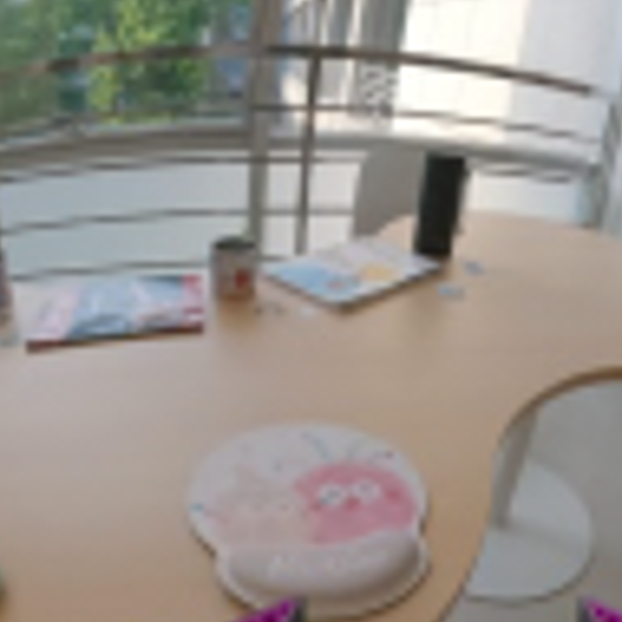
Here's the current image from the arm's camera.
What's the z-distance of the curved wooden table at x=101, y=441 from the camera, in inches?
23.4 in
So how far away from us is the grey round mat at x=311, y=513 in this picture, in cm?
50.1 cm
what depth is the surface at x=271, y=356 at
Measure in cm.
76.3 cm
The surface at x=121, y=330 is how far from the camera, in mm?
805 mm
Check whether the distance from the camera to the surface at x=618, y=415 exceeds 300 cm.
No
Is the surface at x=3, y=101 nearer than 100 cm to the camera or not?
No
